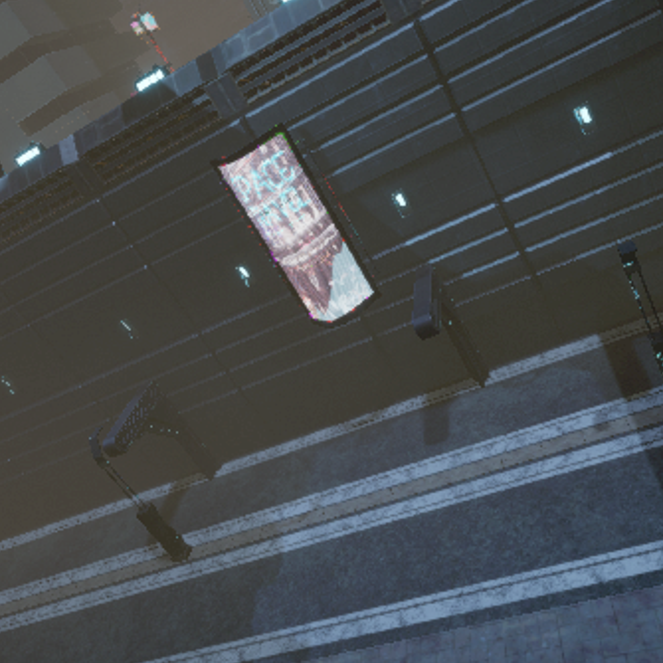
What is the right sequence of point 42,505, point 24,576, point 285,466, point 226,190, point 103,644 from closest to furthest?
1. point 226,190
2. point 103,644
3. point 285,466
4. point 24,576
5. point 42,505

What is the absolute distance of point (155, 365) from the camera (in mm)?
25173

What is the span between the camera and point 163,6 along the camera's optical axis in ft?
193

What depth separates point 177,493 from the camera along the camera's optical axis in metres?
27.6

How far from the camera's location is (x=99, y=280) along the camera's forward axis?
76.8 ft

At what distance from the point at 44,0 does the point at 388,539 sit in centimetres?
3451

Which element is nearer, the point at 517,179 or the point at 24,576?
the point at 517,179

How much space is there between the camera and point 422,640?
15.9 meters

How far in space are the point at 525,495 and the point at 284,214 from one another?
11.4 meters

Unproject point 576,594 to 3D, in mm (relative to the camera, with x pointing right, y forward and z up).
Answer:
(5602, 14695, -5942)

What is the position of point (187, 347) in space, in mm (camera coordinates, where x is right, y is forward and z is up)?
(-5497, 24482, -523)

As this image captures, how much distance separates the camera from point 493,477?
1888cm

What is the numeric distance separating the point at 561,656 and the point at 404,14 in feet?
54.3

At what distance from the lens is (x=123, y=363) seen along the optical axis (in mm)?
25781

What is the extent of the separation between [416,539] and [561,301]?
363 inches

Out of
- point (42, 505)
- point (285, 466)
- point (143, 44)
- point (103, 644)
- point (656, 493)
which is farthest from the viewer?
point (143, 44)

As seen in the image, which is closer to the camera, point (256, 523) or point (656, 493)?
point (656, 493)

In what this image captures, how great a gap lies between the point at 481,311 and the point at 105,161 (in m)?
13.9

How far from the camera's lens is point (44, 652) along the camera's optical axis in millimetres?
23504

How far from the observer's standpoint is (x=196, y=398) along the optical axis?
25783mm

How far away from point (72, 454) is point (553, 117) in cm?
2381

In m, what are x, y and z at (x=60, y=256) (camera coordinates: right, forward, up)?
(-9.80, 23.12, 2.80)

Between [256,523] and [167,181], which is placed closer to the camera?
[167,181]
